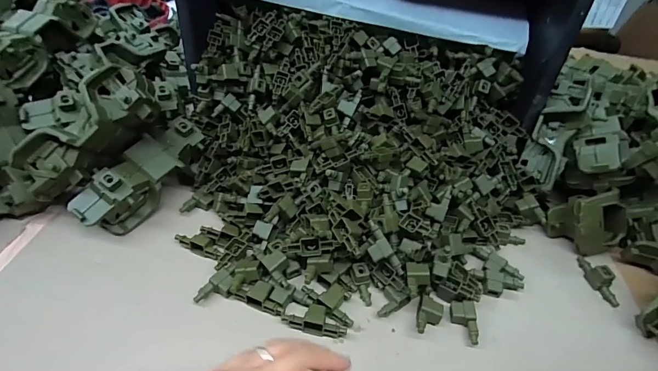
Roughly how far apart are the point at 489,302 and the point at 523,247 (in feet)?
0.363

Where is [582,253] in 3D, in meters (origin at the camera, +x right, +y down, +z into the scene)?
(0.330, 0.089, 0.479)

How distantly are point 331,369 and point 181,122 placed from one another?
0.376 metres

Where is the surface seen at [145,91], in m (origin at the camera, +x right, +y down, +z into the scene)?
(-0.219, -0.111, 0.436)

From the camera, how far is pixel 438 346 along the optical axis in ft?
1.274

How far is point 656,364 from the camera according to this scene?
381 mm

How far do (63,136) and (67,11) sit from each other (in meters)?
0.258

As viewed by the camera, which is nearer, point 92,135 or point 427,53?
point 92,135

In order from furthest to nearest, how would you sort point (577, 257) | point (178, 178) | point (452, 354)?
1. point (178, 178)
2. point (577, 257)
3. point (452, 354)

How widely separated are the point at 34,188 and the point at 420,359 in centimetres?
47.8

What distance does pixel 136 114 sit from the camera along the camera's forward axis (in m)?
0.433

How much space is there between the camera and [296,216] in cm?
45.3

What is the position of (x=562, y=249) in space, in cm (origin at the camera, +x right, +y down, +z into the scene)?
(31.4, 8.7, 49.3)

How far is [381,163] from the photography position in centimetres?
49.4

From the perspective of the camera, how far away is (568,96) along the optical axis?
499mm

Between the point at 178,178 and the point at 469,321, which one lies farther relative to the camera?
the point at 178,178

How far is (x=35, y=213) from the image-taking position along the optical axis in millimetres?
478

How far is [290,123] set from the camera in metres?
0.529

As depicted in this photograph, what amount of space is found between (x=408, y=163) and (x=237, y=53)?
305 mm

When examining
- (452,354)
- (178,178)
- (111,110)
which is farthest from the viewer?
(178,178)

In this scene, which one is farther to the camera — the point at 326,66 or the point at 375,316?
the point at 326,66

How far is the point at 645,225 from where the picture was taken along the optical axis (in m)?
0.460

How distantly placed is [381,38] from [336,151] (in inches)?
8.20
